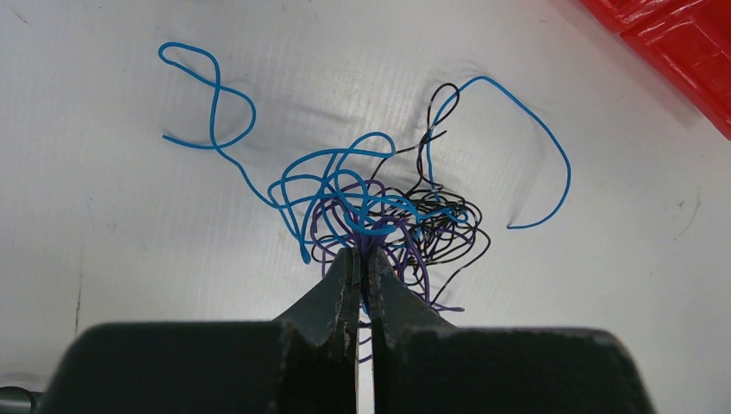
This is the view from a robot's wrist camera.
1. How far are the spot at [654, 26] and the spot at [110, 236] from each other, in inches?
12.7
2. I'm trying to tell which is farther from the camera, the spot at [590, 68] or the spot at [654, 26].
spot at [590, 68]
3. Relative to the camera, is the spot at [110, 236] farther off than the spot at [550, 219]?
No.
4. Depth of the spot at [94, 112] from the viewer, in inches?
7.5
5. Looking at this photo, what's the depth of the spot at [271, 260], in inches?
9.3
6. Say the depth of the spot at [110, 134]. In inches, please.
7.7
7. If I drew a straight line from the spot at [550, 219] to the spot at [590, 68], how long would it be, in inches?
4.0
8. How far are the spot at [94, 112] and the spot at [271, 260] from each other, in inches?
4.8
